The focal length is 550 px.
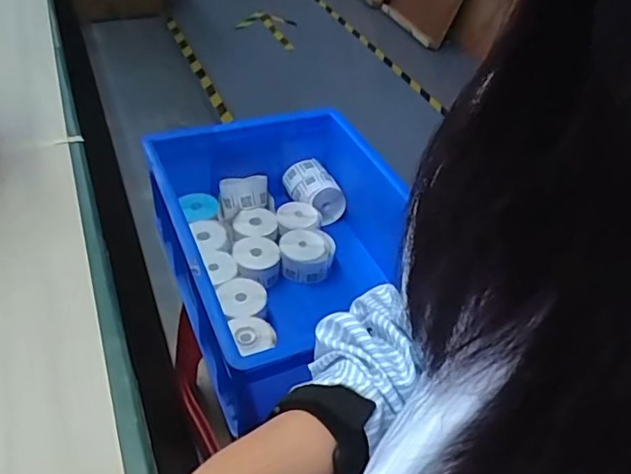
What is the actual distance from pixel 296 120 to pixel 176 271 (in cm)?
28.3

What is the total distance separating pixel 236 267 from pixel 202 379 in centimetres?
56.3

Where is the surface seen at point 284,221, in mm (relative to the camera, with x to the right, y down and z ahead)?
(-45, -22, 803)

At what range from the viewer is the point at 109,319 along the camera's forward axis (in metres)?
0.367

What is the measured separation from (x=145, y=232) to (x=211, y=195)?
2.826 feet

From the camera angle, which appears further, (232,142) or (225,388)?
(232,142)

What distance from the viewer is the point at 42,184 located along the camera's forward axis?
0.497 metres

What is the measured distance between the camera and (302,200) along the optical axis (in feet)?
2.780

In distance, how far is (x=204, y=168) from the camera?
815mm

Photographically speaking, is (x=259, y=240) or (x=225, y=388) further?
(x=259, y=240)

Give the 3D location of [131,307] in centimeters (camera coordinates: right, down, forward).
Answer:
(-42.6, 16.4, 127.9)

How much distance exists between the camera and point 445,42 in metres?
2.443

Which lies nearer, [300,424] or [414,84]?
[300,424]

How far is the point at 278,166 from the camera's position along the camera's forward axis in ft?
2.852

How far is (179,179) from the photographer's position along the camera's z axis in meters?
0.814

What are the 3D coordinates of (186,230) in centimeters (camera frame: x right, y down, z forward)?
(-15.5, -0.8, 66.0)

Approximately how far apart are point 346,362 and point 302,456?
0.073 m

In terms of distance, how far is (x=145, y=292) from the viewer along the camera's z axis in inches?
51.05

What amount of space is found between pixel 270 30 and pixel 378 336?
2243 mm

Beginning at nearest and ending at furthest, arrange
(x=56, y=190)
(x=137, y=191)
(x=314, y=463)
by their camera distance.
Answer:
(x=314, y=463) → (x=56, y=190) → (x=137, y=191)

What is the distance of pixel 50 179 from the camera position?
1.641ft

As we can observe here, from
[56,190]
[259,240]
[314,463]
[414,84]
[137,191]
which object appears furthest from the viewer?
[414,84]

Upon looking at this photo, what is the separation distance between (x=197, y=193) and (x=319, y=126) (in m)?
0.216
